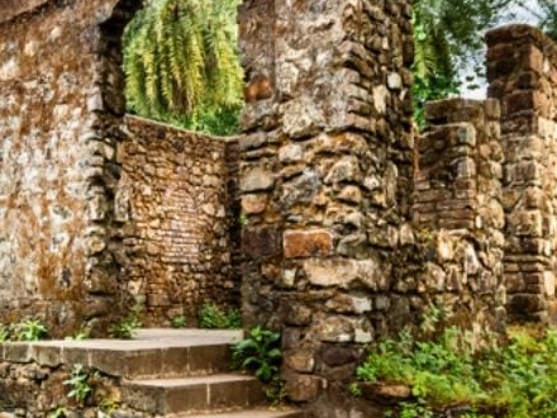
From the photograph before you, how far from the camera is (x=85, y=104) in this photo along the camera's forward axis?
570cm

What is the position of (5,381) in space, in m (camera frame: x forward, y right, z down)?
(4.96, -2.06, 1.31)

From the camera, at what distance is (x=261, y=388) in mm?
4788

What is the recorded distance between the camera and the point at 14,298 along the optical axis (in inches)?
234

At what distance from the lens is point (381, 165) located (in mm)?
4971

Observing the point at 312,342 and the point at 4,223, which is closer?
the point at 312,342

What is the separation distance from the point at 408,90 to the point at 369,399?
7.49ft

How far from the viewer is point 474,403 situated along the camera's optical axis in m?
4.19

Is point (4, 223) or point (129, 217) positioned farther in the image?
point (129, 217)

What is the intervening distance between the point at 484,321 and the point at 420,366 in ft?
6.07

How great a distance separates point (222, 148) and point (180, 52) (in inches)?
167

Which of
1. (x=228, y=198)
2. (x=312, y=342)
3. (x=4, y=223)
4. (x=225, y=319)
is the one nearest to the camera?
(x=312, y=342)

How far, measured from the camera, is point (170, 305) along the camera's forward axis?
10.1 meters

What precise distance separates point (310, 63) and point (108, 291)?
2.41 metres

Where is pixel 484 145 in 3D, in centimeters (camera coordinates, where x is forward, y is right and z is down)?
(653, 168, -53)

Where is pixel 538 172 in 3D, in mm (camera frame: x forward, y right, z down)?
(7159, 2310, -314)

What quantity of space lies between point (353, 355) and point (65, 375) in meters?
1.93

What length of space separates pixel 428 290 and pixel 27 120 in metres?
3.66

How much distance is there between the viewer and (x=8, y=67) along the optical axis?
6.30 metres

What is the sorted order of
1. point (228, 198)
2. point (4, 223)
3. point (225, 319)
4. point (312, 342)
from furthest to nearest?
point (228, 198) > point (225, 319) > point (4, 223) > point (312, 342)

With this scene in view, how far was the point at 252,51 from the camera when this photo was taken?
16.9ft

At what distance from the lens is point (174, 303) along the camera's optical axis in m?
10.2

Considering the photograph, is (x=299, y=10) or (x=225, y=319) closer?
(x=299, y=10)
